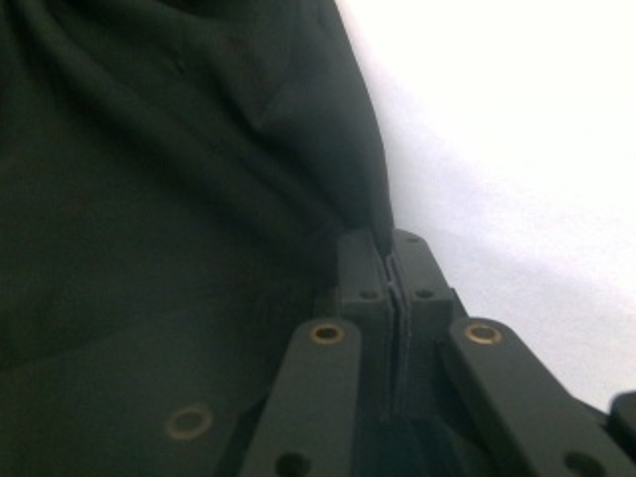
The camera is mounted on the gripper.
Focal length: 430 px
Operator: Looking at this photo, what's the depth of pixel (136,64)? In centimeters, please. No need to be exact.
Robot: Approximately 17 centimeters.
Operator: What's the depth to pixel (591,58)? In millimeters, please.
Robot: Close to 146 millimeters.
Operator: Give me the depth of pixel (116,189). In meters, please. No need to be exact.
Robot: It's 0.16 meters away.
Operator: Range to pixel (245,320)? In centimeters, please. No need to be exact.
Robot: Somewhere near 13 centimeters.
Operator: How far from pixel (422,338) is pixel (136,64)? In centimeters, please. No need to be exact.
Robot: It comes to 16 centimeters.
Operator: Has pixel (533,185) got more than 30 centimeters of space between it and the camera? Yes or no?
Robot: No
